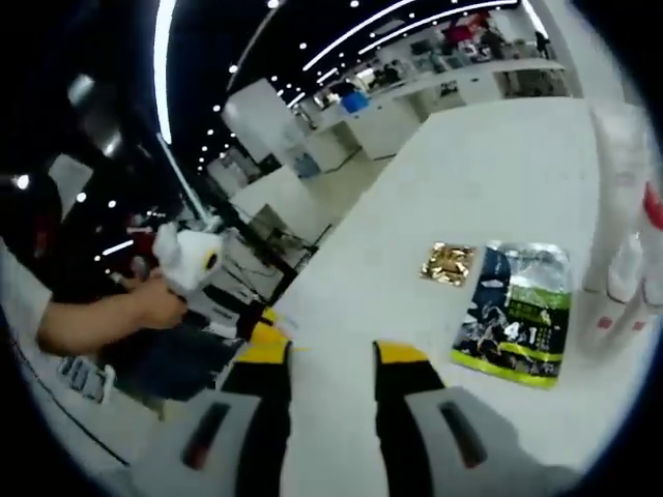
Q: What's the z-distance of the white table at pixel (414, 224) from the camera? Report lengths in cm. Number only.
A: 33.7
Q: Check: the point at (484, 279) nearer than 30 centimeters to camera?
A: yes
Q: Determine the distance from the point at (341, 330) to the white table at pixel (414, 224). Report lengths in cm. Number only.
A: 20.3
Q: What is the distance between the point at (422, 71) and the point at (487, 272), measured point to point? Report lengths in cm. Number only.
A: 562.0
